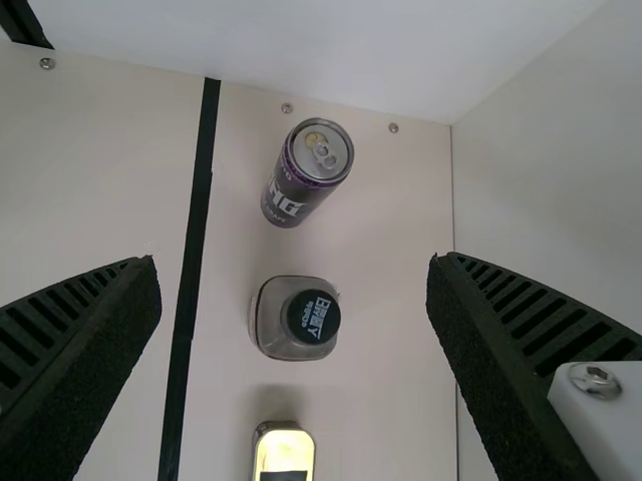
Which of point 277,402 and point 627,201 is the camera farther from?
point 277,402
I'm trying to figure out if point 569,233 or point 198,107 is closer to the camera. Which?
point 569,233
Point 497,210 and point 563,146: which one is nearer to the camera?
point 563,146
